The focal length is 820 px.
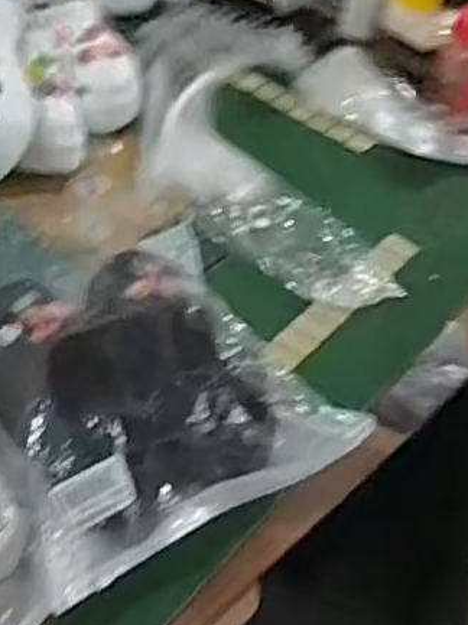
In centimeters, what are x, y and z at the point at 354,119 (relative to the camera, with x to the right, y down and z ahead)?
(16.0, -26.0, 118.9)

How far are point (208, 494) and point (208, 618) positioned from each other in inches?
4.14

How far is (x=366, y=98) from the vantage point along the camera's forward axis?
1.205m

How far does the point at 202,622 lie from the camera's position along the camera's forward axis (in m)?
0.663

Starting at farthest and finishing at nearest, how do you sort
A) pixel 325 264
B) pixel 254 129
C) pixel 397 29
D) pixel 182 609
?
pixel 397 29 > pixel 254 129 > pixel 325 264 > pixel 182 609

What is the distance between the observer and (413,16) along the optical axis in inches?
51.08

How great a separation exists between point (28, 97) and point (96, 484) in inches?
19.64

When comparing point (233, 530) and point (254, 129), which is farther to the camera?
point (254, 129)

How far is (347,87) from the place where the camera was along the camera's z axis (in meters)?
1.219

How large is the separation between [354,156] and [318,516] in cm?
55.6

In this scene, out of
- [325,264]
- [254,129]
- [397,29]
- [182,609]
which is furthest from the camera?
[397,29]

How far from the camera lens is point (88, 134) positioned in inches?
40.15

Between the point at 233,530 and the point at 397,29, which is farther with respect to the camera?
the point at 397,29

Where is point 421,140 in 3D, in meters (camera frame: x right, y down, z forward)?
(0.249, -0.228, 1.186)

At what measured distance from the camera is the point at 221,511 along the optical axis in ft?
2.217

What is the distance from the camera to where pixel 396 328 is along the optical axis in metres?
0.992

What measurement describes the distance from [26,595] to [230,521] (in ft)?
0.633

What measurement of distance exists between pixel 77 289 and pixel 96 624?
32.3 cm

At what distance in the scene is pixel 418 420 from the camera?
85.3cm

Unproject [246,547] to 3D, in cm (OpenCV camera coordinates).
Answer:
(1.1, 20.7, 70.6)

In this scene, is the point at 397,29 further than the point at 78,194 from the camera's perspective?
Yes

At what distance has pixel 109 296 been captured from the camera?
768 mm

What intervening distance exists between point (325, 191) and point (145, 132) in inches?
9.49
